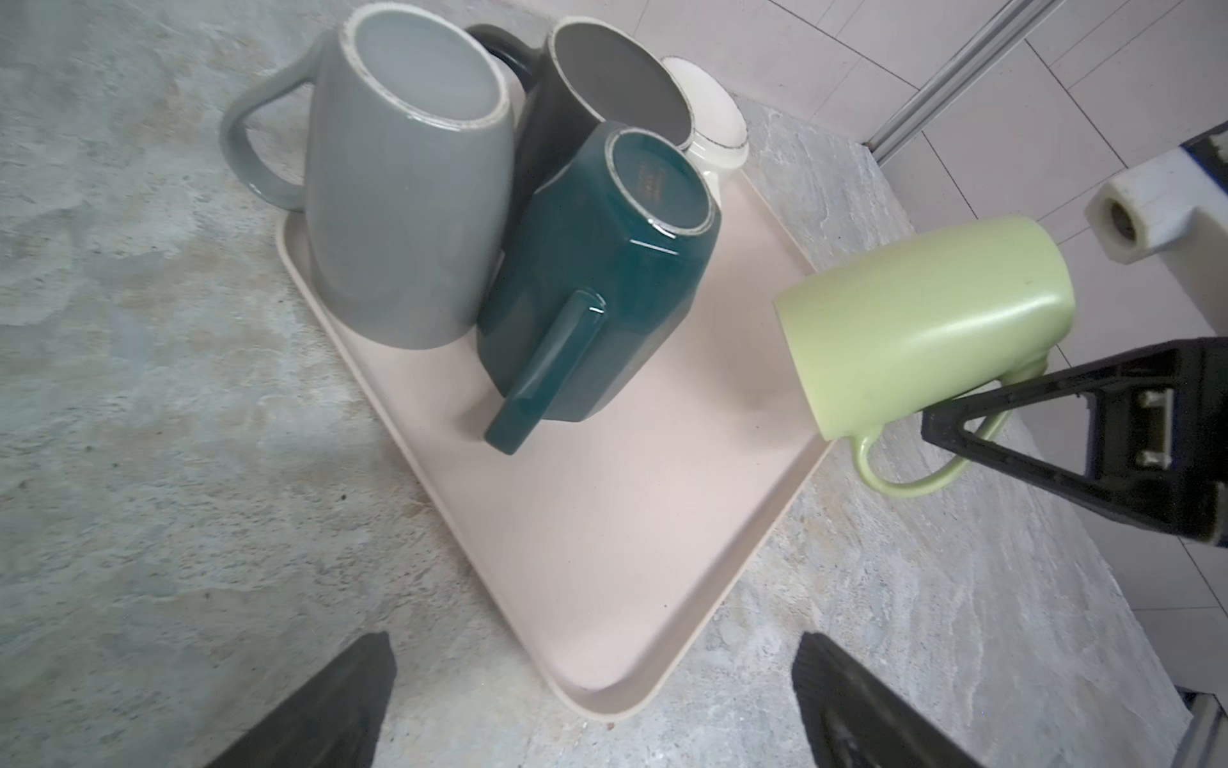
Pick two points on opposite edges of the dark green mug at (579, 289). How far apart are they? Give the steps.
Real size: about 12.6 cm
Endpoints: (496, 386), (689, 163)
Apparent size = sqrt((689 - 496)^2 + (386 - 163)^2) = 295 px
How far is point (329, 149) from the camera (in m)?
0.141
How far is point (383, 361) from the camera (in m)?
0.201
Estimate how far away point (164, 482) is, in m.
0.153
